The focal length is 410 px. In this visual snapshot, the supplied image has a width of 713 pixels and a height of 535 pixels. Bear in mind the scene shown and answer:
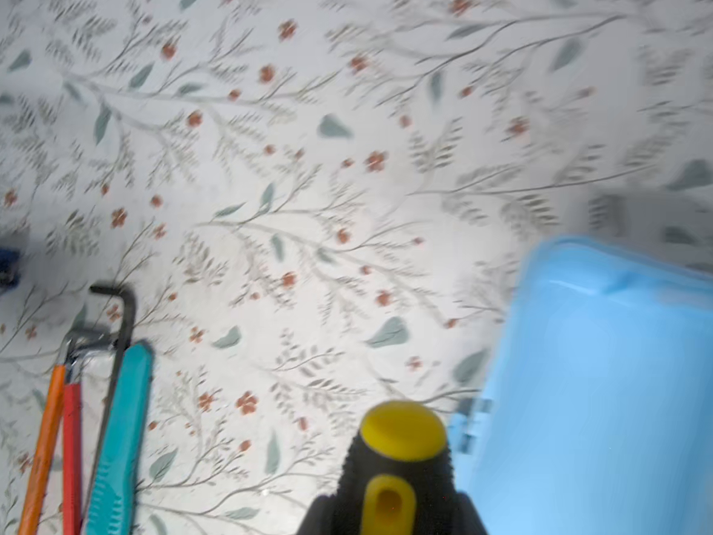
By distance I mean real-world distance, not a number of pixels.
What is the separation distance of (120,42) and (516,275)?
0.42 metres

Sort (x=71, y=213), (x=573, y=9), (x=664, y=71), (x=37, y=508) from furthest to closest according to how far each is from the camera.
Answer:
(x=71, y=213) → (x=37, y=508) → (x=573, y=9) → (x=664, y=71)

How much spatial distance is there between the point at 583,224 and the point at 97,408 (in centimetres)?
40.6

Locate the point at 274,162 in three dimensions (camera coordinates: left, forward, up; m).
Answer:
(0.066, 0.348, 0.081)

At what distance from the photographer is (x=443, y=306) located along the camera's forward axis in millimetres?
287

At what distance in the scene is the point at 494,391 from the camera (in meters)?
0.20

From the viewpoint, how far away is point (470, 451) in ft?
0.66

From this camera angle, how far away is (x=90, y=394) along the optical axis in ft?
1.19

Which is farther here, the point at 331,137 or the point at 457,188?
the point at 331,137

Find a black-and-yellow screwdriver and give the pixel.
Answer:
(402, 434)

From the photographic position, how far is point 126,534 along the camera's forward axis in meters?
0.32

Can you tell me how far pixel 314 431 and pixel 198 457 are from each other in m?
0.10

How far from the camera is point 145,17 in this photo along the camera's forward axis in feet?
1.36

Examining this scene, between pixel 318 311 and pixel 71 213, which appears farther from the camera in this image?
pixel 71 213

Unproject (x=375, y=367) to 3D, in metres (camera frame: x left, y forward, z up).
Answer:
(-0.015, 0.294, -0.068)

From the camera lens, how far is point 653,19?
277mm

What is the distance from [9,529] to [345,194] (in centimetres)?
38.5

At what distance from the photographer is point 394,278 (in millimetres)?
301
